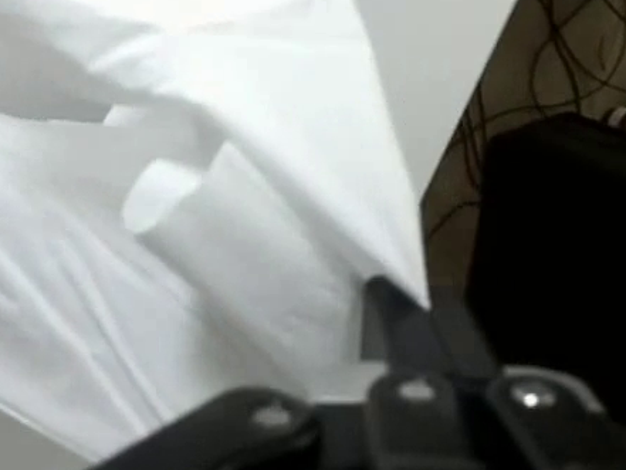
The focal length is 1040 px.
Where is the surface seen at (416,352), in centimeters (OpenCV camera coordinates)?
(1.4, 1.6, 14.3)

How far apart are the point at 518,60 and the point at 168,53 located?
1830 millimetres

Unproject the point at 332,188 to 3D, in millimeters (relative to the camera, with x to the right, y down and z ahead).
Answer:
(3, -7, 166)

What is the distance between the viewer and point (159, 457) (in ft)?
0.364

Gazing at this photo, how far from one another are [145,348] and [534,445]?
8.6 cm

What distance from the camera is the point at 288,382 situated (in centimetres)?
18.0

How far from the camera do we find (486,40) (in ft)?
2.074

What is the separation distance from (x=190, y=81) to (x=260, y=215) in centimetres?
2.4

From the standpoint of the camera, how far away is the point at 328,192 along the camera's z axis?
0.166 metres

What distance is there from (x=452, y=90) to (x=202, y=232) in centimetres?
48.1

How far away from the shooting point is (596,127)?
2.044 metres

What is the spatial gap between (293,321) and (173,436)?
0.196 ft

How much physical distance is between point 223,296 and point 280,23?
4.6 cm

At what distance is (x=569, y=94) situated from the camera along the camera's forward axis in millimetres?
2085

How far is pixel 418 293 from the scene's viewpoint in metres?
0.161

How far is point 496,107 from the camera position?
6.349 feet

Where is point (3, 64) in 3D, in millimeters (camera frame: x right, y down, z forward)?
(-127, -70, 417)

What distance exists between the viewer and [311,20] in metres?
0.175
